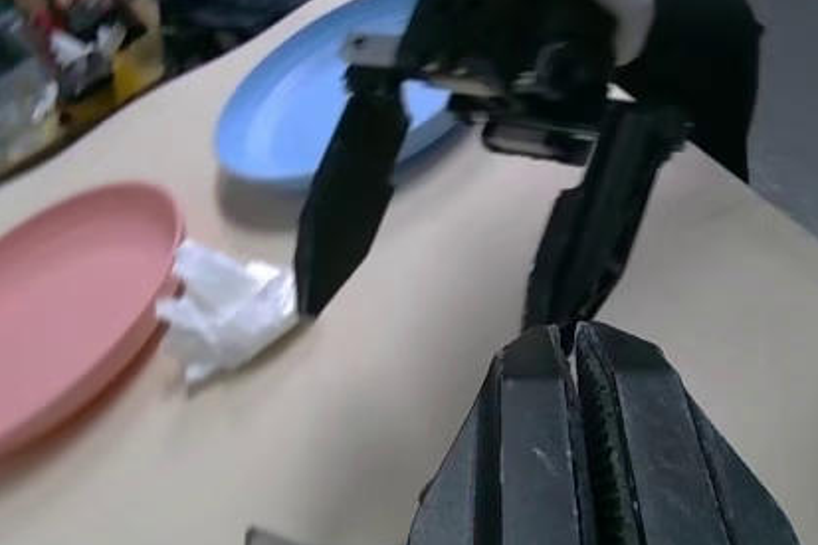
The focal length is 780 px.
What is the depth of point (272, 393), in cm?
34.1
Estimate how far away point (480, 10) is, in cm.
20.5
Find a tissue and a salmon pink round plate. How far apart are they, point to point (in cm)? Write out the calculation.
Tissue: at (232, 310), depth ~ 35.4 cm
Salmon pink round plate: at (38, 324), depth ~ 44.6 cm
Gap across the image ~ 14.4 cm
Depth gap = 44.6 - 35.4 = 9.2 cm
Total distance = sqrt(gap across the image**2 + depth gap**2) = sqrt(14.4**2 + 9.2**2) = 17.1 cm
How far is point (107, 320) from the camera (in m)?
0.418
